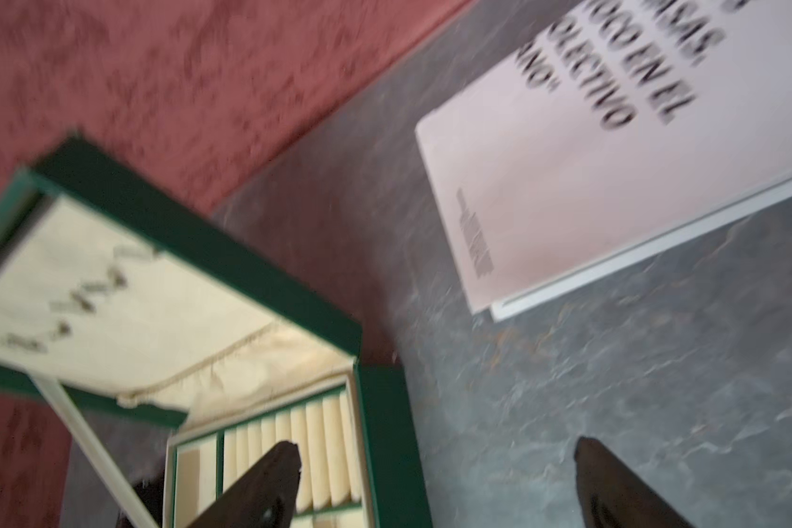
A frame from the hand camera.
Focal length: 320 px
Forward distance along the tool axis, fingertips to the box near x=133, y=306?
0.105 m
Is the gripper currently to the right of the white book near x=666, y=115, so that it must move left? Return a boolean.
false
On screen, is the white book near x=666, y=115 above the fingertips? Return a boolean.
true
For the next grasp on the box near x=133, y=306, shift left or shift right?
left
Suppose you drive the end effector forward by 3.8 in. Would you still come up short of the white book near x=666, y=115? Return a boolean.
true
